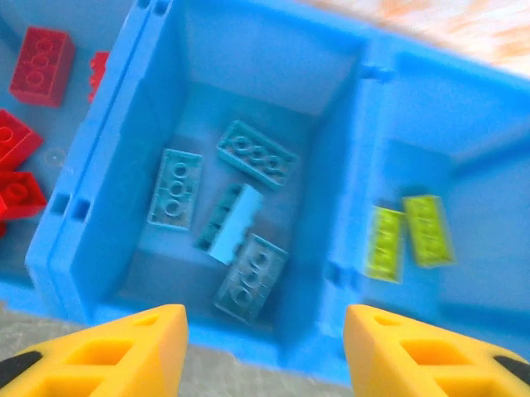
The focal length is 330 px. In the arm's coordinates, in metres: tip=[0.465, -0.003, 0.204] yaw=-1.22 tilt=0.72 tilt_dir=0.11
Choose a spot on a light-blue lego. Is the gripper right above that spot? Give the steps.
Light-blue lego: pixel (254, 272)
Spot straight below the gripper: (225, 294)
Error right in the image ≈ 0.023 m
Error up in the image ≈ 0.017 m
Image right, in the arm's axes = (cos(yaw), sin(yaw)) = (cos(-1.22), sin(-1.22)) = (0.344, -0.939)
Image up, in the arm's axes = (-sin(yaw), cos(yaw)) = (0.939, 0.344)
Move = error right × image right + error up × image up = 0.023 × (0.344, -0.939) + 0.017 × (0.939, 0.344) = (0.024, -0.016) m
Goal = tip + move = (0.465, -0.003) + (0.024, -0.016) = (0.489, -0.019) m
Distance to move = √(0.024² + (-0.016)²) = 0.029 m
Lined up (within 0.02 m)? 0.029 ≥ 0.02, so no
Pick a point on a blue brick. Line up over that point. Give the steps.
Blue brick: pixel (179, 175)
Spot straight below the gripper: (225, 294)
Error right in the image ≈ -0.040 m
Error up in the image ≈ 0.095 m
Image right, in the arm's axes = (cos(yaw), sin(yaw)) = (cos(-1.22), sin(-1.22)) = (0.344, -0.939)
Image up, in the arm's axes = (-sin(yaw), cos(yaw)) = (0.939, 0.344)
Move = error right × image right + error up × image up = -0.040 × (0.344, -0.939) + 0.095 × (0.939, 0.344) = (0.075, 0.070) m
Goal = tip + move = (0.465, -0.003) + (0.075, 0.070) = (0.540, 0.067) m
Distance to move = √(0.075² + 0.070²) = 0.103 m
Already lined up (within 0.02 m)? 0.103 ≥ 0.02, so no
